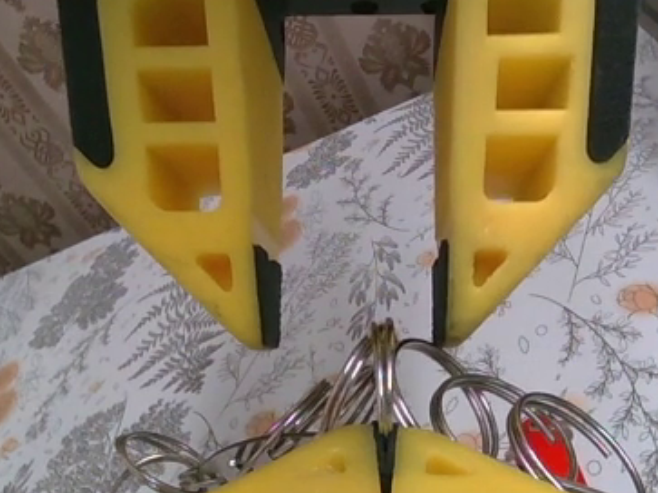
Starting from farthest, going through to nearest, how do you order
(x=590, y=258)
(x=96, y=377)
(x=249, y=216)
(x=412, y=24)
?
(x=412, y=24)
(x=96, y=377)
(x=590, y=258)
(x=249, y=216)

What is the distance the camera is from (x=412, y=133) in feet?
1.821

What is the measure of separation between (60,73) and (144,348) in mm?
307

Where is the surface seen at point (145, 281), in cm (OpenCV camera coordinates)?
(-14.5, 2.7, 57.4)

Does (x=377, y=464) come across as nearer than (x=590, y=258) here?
Yes

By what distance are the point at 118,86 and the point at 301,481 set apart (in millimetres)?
61

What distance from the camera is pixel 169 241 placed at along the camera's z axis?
0.346 feet

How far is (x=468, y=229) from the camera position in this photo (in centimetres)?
10.2

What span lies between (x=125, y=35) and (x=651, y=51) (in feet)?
1.549

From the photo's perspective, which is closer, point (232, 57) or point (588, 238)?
point (232, 57)

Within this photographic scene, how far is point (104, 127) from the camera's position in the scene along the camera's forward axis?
0.104m

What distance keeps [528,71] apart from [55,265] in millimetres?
650

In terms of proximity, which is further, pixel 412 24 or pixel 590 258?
pixel 412 24

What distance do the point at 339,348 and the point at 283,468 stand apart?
0.322 meters

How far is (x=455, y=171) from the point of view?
0.333 feet

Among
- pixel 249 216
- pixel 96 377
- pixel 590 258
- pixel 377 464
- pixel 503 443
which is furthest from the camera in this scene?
pixel 96 377

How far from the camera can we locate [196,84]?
105 millimetres

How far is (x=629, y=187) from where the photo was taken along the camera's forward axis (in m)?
0.385

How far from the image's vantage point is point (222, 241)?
10.5cm

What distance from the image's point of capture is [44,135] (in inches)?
27.50

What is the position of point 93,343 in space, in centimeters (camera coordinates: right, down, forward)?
(-17.3, 7.1, 53.5)

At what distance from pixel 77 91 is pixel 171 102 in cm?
1.4

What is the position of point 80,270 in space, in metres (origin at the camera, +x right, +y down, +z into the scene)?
(-0.222, 0.021, 0.648)
